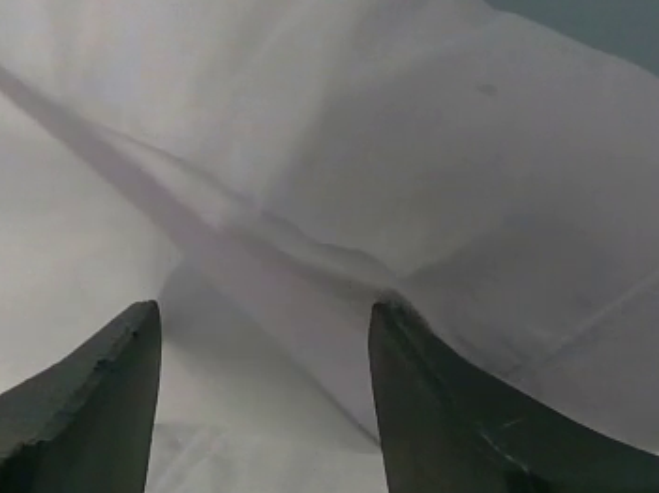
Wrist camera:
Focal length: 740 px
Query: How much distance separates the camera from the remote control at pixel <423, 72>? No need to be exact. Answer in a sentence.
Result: I don't see the remote control anywhere in the frame.
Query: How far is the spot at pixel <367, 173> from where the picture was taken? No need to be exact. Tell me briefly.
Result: Approximately 147 millimeters.
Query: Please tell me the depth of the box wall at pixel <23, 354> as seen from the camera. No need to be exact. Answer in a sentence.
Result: I'd need a view that shows the box wall, and this one doesn't.
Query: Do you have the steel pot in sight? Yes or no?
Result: no
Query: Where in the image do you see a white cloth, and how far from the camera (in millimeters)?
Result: <449, 209>, 144 millimeters
